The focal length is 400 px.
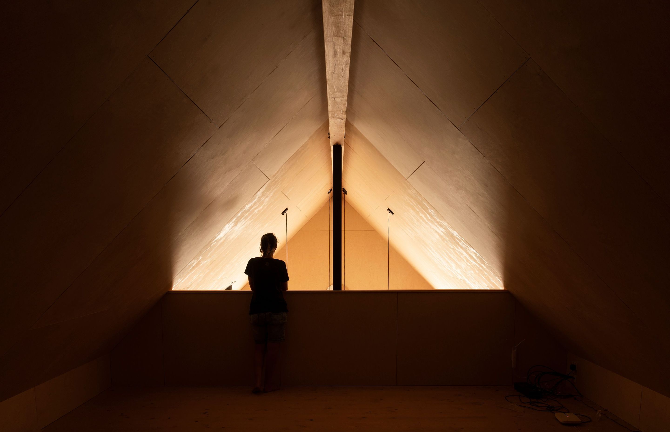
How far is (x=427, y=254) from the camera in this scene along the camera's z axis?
20.3 feet

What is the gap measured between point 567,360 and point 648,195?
2.77 meters

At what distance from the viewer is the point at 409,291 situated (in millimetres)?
3680

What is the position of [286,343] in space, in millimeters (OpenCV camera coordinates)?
(-446, 1169, 3662)

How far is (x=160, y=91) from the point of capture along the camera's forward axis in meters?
1.71

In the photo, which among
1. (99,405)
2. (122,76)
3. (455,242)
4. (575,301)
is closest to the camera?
(122,76)

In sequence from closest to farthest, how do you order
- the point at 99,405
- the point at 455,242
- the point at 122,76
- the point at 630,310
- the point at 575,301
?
the point at 122,76 < the point at 630,310 < the point at 575,301 < the point at 99,405 < the point at 455,242

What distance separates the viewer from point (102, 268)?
2396 millimetres

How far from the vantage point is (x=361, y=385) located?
3.66m

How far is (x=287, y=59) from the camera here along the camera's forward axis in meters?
2.46

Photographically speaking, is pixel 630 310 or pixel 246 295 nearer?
pixel 630 310

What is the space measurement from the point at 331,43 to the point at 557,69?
4.77ft

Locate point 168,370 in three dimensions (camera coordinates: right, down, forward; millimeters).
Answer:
(-1537, 1419, 3668)

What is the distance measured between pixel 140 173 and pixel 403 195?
3307mm

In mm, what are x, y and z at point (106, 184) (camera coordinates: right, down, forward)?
(-1044, -144, 1819)

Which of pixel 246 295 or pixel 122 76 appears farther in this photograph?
pixel 246 295

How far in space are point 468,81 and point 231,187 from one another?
2.11 metres

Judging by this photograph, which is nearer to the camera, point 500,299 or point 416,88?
point 416,88

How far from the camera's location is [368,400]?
334cm

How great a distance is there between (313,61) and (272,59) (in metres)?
0.52

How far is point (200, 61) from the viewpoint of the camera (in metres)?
1.81

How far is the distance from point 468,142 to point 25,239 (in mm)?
2261

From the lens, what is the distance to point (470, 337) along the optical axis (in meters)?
3.68
